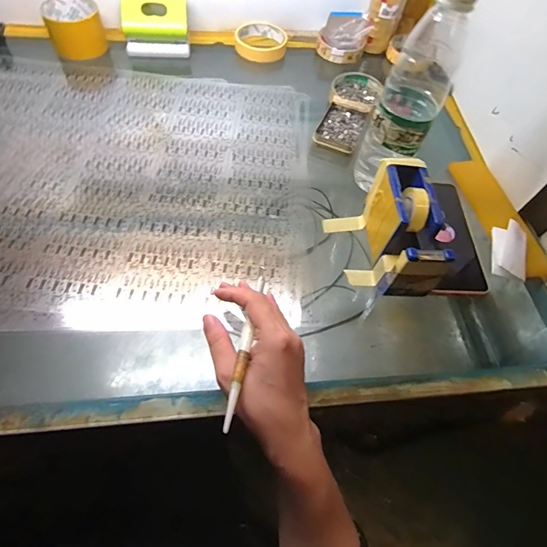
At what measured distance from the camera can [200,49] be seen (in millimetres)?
652

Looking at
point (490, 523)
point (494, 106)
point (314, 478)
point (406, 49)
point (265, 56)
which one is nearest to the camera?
point (314, 478)

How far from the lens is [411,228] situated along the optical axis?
374 mm

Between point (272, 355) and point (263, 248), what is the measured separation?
16.9 cm

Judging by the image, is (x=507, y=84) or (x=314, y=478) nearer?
(x=314, y=478)

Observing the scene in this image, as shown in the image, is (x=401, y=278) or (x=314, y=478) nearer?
(x=314, y=478)

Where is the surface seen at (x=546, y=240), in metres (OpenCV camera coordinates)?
(0.350, -0.043, 0.477)

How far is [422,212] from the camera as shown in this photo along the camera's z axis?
1.208 feet

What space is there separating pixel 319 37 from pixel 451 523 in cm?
111.7

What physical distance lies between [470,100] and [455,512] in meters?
0.923

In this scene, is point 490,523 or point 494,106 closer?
point 494,106

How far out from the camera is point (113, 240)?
41.4cm

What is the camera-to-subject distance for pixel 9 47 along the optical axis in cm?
64.2

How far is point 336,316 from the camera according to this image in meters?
0.582

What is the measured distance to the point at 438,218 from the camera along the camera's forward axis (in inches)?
14.23

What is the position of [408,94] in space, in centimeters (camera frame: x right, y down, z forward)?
(15.4, -20.5, 42.6)

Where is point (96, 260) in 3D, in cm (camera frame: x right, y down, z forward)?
(-19.0, -1.4, 39.9)

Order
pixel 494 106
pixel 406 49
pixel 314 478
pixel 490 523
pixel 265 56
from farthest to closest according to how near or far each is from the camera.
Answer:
pixel 490 523 → pixel 265 56 → pixel 494 106 → pixel 406 49 → pixel 314 478

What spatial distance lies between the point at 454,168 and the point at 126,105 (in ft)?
1.592

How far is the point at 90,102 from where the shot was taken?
1.784 feet

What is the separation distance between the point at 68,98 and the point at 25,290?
0.323 meters

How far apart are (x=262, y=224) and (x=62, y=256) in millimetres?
221

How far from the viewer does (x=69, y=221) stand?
1.389 ft
